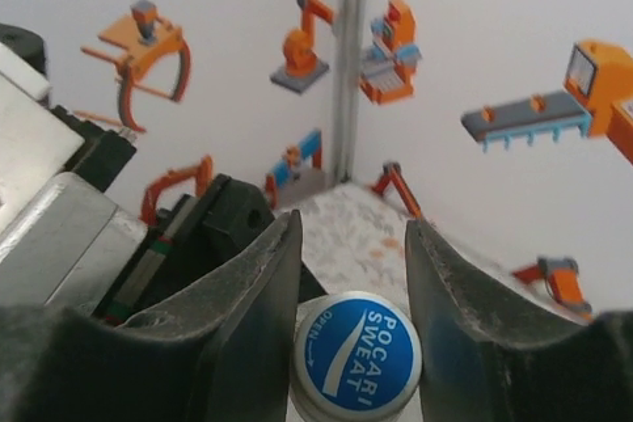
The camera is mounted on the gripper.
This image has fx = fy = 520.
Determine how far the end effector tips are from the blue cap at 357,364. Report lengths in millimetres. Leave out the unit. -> 46
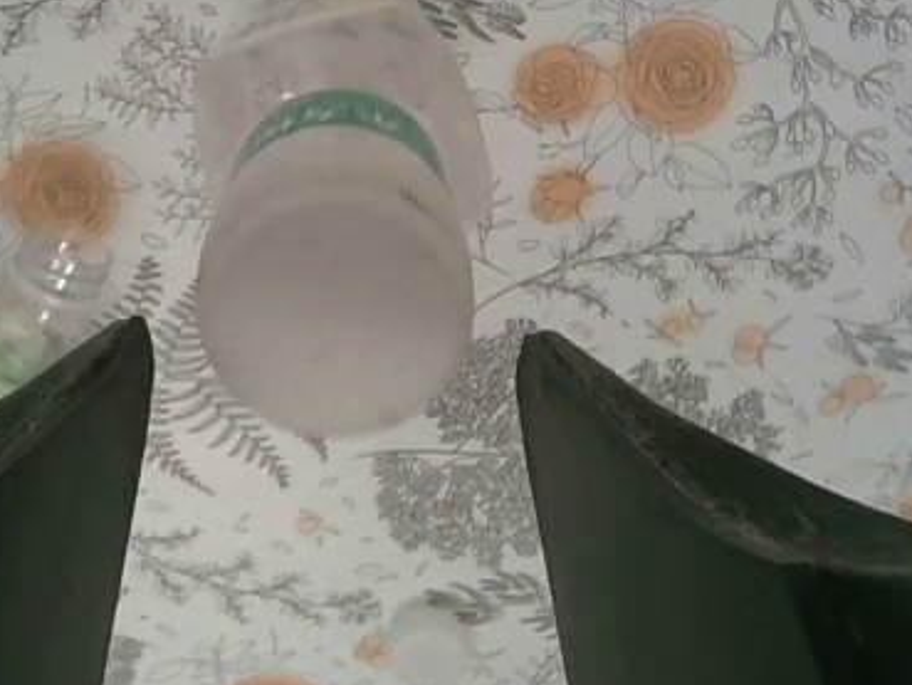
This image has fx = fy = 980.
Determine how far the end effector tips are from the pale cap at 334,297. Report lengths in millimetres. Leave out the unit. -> 19
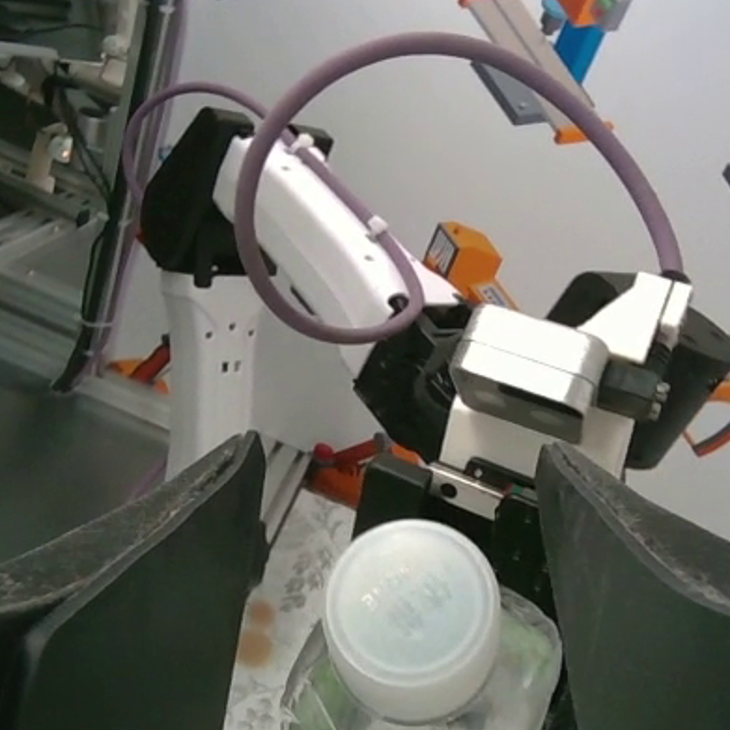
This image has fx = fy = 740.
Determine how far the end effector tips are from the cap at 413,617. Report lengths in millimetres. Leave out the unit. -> 33
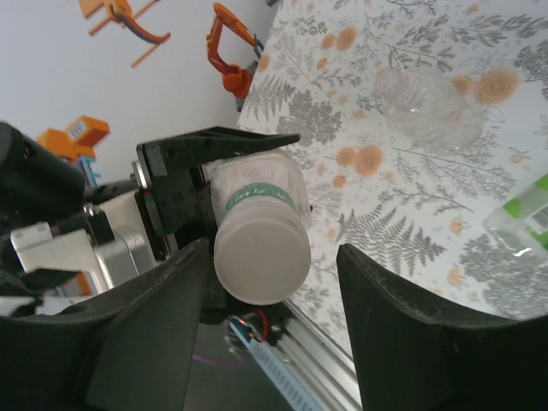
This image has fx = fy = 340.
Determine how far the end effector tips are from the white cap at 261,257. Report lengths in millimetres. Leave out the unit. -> 17
